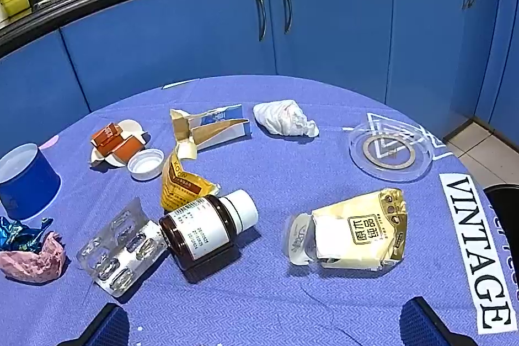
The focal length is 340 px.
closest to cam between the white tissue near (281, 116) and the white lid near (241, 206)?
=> The white lid is closer.
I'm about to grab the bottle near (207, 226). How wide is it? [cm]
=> Close to 4.2 centimetres.
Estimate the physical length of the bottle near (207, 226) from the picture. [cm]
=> I'd say 7.0 centimetres.
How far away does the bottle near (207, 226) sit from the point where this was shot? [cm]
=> That's 23.0 centimetres.
